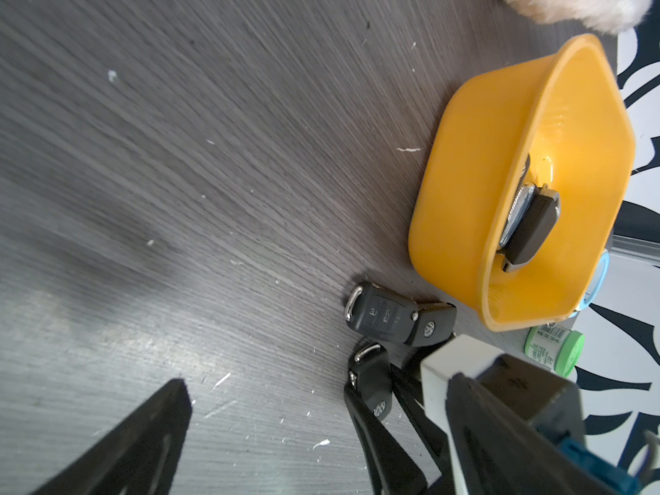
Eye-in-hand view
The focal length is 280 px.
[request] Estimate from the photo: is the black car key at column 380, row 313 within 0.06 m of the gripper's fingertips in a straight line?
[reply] Nope.
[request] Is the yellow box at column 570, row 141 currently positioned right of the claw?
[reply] Yep.
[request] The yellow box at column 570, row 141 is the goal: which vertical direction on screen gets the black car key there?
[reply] Up.
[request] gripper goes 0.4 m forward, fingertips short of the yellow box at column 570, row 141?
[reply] Nope.
